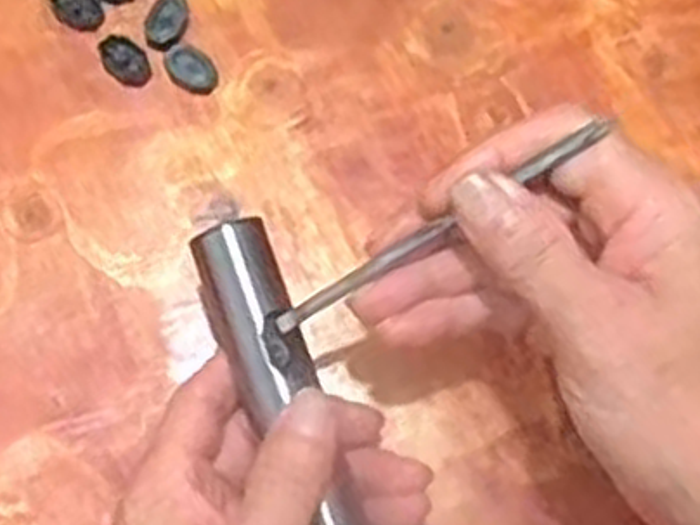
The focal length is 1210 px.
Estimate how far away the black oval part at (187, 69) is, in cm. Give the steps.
Edges: (165, 69), (217, 69)
Actual span ≈ 2.0 cm
Span in pixels = 217 − 165 = 52 px
Distance from the camera = focal length × actual span / span in pixels = 1210 × 2.0 / 52 = 46.5 cm
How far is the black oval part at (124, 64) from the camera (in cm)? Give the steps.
Edges: (101, 60), (150, 60)
Actual span ≈ 1.9 cm
Span in pixels = 150 − 101 = 49 px
Distance from the camera = focal length × actual span / span in pixels = 1210 × 1.9 / 49 = 46.9 cm
